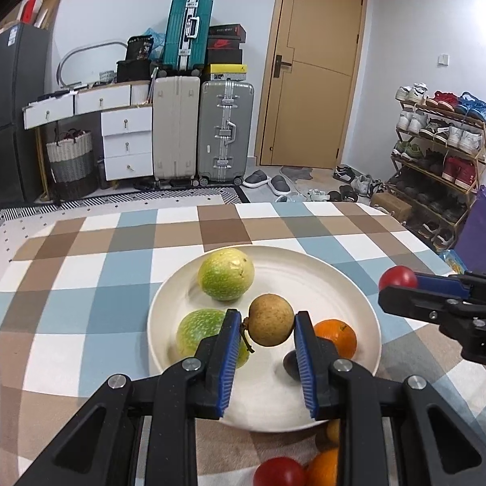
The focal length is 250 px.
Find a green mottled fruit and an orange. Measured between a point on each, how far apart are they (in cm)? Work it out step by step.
Green mottled fruit: pixel (225, 274), depth ≈ 23.9 cm
Orange: pixel (335, 330), depth ≈ 20.4 cm
Difference across the image ≈ 11.0 cm
Depth difference = 23.9 - 20.4 = 3.5 cm
Straight-line distance = sqrt(difference across the image^2 + depth difference^2) = sqrt(11.0^2 + 3.5^2) = 11.5 cm
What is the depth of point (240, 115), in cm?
191.7
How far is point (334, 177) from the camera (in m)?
2.782
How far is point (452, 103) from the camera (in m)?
1.081
